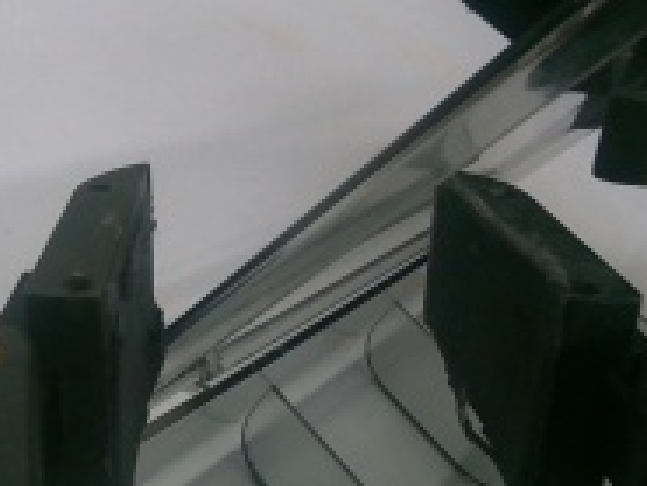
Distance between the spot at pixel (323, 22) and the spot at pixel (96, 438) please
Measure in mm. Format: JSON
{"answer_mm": 355}
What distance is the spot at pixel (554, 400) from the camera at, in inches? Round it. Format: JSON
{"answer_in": 3}
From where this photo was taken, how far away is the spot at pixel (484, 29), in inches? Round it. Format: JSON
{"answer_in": 21}
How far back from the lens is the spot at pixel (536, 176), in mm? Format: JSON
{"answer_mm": 405}
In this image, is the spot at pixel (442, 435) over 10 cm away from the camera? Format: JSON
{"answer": true}
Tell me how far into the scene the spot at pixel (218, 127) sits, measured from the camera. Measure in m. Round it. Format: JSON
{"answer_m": 0.28}
